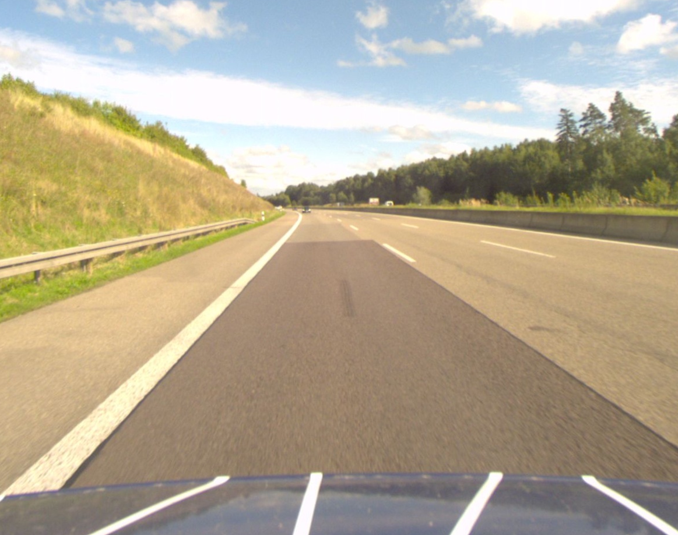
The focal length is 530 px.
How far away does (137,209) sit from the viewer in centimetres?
2640

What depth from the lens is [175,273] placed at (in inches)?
523

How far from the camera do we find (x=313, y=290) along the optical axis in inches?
400

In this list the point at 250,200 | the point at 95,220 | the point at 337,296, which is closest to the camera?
the point at 337,296

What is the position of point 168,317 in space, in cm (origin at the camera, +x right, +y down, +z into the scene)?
(-266, 74, 819)

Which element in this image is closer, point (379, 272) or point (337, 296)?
point (337, 296)

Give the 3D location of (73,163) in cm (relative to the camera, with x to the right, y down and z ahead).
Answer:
(-1382, -539, 2639)

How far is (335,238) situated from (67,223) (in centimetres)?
1125

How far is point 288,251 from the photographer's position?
59.9 feet

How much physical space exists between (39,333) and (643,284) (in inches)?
392

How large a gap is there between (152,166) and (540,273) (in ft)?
134

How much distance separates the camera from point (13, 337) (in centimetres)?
710

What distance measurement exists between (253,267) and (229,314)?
592 cm

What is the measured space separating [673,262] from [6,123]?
27.8 m

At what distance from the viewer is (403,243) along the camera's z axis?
67.4ft

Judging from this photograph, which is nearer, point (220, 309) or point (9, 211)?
point (220, 309)

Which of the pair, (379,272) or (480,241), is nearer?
(379,272)

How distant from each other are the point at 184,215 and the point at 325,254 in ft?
56.8

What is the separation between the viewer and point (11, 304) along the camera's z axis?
350 inches

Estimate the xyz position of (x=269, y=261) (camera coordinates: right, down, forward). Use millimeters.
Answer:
(-2114, -233, 15659)

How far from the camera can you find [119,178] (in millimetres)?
31675

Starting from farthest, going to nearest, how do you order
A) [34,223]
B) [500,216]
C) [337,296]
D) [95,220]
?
[500,216], [95,220], [34,223], [337,296]

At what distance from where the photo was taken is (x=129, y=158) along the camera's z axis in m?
43.4
